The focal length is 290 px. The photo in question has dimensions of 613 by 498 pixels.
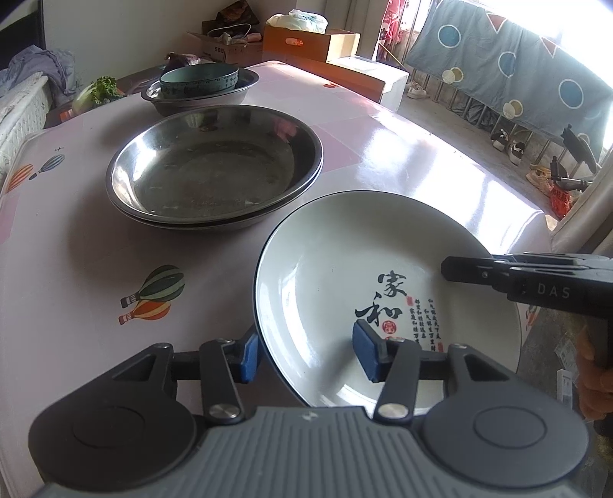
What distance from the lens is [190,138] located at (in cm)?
27.1

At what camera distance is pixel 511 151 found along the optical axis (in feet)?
5.268

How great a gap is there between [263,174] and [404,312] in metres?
0.177

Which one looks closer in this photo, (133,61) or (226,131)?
(226,131)

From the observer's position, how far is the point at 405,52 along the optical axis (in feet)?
6.619

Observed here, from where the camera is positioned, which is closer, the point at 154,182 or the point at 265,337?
the point at 265,337

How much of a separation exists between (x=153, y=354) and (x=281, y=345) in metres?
0.073

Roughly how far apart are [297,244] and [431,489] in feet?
0.529

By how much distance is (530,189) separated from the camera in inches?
55.75

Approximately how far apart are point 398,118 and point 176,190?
1.195 ft

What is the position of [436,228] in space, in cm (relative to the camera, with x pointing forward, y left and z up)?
(20.6, -10.0, 2.5)

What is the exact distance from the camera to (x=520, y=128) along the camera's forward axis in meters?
1.574

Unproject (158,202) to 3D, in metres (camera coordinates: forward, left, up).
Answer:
(0.222, 0.131, 0.052)

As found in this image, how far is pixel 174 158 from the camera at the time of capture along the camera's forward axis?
0.853ft

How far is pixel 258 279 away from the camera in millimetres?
150

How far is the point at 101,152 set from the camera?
27.3 centimetres

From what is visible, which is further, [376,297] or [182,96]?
[182,96]

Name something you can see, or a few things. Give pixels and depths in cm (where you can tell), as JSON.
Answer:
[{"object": "teal bowl", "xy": [199, 79]}, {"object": "white plate", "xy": [325, 268], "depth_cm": 18.9}, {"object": "table", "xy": [402, 153], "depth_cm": 33.8}, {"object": "steel basin", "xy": [245, 90], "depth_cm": 30.9}]
